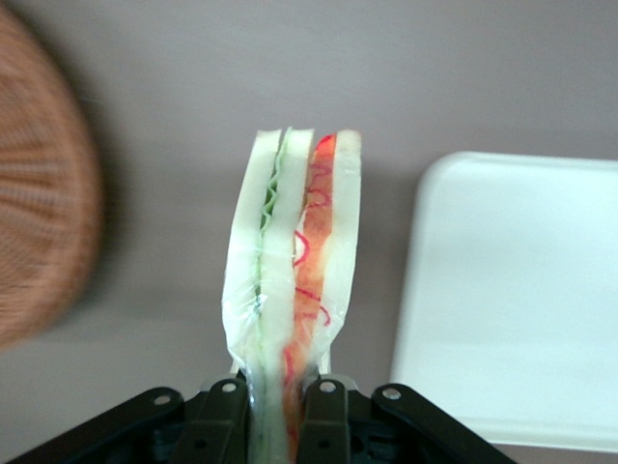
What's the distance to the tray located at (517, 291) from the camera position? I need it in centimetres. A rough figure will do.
~32 centimeters.
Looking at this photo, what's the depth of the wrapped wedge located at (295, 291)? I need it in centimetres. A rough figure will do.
~13 centimeters.
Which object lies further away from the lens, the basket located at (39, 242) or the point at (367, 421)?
The basket located at (39, 242).
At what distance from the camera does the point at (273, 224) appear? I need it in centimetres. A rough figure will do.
~14 centimeters.
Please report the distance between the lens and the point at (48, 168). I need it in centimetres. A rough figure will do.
~29 centimeters.
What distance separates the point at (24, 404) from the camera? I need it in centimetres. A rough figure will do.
~38 centimeters.
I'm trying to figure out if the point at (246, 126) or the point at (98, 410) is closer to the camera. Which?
The point at (246, 126).
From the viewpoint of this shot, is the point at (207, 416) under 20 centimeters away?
Yes.
